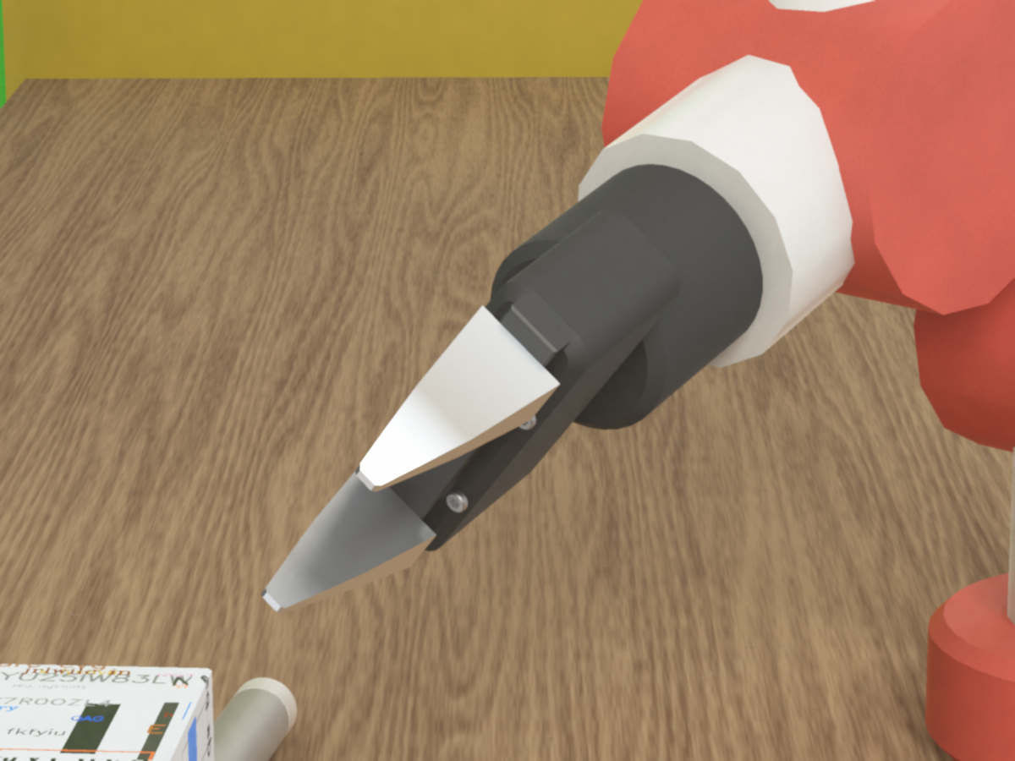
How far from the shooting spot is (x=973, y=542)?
1.09 metres

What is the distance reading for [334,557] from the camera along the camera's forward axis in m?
0.72

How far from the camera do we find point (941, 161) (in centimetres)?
79.7

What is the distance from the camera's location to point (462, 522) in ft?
2.45

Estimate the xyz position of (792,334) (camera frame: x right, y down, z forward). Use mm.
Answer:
(115, -19, 1362)

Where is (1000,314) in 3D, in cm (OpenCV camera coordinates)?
(12.7, -1.7, 87.1)

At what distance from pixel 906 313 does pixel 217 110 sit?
579mm

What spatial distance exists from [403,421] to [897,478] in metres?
0.51

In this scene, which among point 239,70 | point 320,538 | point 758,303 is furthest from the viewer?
point 239,70

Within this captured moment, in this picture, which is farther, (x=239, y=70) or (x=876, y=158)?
(x=239, y=70)

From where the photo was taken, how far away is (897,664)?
0.98 meters

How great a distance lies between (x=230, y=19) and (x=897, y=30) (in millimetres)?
1203

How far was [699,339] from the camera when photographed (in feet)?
2.48

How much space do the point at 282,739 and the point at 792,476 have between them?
311 millimetres

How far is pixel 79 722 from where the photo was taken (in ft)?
2.32

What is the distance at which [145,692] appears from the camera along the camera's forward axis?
2.378 feet

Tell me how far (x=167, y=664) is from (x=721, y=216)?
0.29 m

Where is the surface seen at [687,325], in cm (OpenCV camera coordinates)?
(4.0, -1.2, 74.9)

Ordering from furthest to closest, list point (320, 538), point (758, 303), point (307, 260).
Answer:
point (307, 260), point (758, 303), point (320, 538)

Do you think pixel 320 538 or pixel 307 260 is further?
pixel 307 260

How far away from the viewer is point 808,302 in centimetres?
78.3

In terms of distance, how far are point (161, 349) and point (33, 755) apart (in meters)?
0.66

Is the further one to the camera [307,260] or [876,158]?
[307,260]
